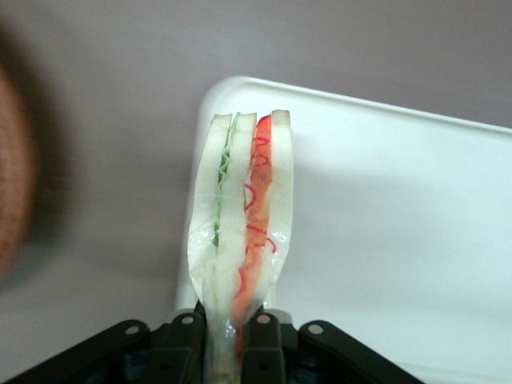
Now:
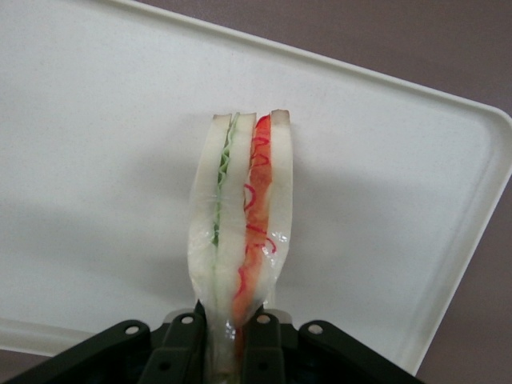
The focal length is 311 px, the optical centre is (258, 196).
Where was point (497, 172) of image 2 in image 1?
out of view
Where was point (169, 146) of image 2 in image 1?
[354, 196]
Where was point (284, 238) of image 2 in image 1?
moved
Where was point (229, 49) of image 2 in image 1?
[406, 121]
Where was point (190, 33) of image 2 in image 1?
[378, 111]
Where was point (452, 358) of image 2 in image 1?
out of view
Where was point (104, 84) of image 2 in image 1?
[309, 153]
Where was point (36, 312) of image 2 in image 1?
hidden
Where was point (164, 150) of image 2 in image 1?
[350, 200]
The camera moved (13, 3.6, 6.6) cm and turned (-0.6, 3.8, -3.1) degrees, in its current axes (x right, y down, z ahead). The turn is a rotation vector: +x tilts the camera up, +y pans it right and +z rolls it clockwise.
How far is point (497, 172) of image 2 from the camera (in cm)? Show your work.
Same point in image 1: out of view, so can't triangulate
Depth by eye: about 23.4 cm
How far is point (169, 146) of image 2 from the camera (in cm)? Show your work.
Same point in image 1: (354, 196)
Lens distortion: small
Without the rotation = (354, 196) rotated by (0.6, -3.8, 3.1) degrees = (332, 197)
Disparity in x = 332 - 169 = 163 px
Pixels from centre = 332 - 258 = 74 px
Depth = (focal length * move right - pixels from centre * move ahead) / disparity = (311 * 13 - 74 * 6.6) / 163 = (4043 - 488.4) / 163 = 3554.6 / 163 = 21.8 cm
